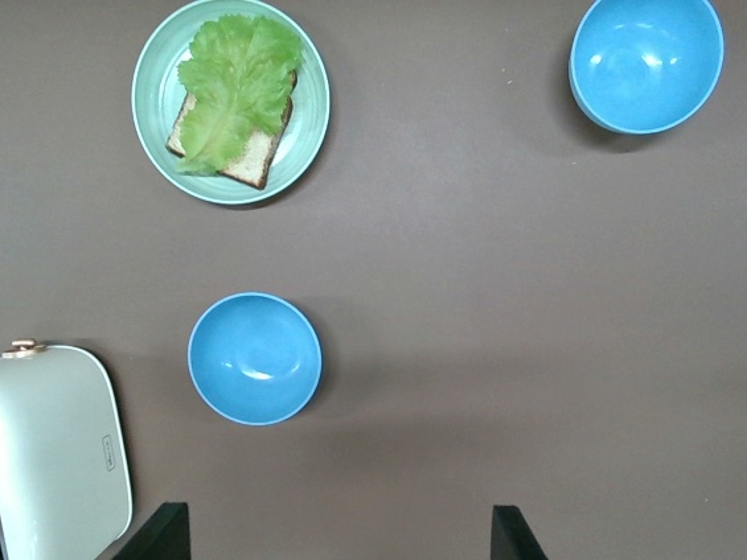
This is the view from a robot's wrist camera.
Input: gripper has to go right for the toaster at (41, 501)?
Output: no
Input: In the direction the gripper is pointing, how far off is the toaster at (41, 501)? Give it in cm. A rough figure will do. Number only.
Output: 26
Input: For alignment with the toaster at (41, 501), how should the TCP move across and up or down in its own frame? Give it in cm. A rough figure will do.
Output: left by 28; down by 11
